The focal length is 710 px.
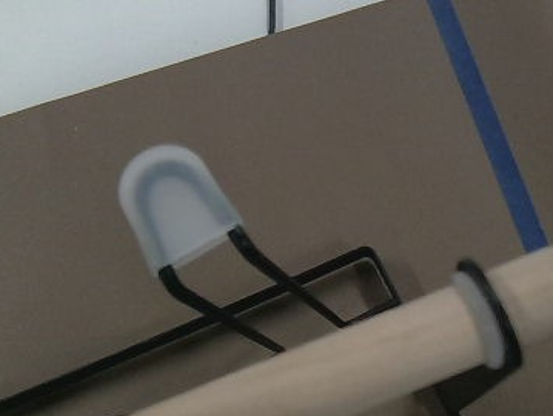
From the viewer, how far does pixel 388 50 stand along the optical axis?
1.104 ft

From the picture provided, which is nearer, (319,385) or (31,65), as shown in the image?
(319,385)

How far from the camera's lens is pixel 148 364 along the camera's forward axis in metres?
0.30

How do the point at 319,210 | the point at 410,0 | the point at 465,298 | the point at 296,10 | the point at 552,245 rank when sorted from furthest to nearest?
the point at 296,10 > the point at 410,0 > the point at 319,210 > the point at 552,245 > the point at 465,298

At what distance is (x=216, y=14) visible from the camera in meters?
0.48

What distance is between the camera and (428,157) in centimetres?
31.6

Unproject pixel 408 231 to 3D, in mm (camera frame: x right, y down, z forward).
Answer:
(57, 10, 307)

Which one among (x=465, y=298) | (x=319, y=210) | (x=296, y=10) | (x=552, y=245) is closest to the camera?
(x=465, y=298)

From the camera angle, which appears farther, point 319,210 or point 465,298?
point 319,210

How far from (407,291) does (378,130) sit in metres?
0.08

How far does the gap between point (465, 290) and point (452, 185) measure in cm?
20.4

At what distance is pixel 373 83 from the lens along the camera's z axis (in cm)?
33.2

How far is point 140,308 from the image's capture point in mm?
315

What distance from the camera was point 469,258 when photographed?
0.30 meters

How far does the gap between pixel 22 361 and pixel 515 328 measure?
0.26m

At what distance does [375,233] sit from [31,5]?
1.052 feet

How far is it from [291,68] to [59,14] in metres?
0.23

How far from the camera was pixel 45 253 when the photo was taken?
0.33 m

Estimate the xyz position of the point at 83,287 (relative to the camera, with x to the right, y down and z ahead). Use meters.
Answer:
(-0.085, 0.035, 0.322)

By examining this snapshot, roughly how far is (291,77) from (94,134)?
0.314 ft

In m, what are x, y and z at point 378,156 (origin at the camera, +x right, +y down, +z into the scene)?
(0.046, -0.023, 0.321)

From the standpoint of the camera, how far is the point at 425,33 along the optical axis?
1.103ft

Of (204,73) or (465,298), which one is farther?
(204,73)
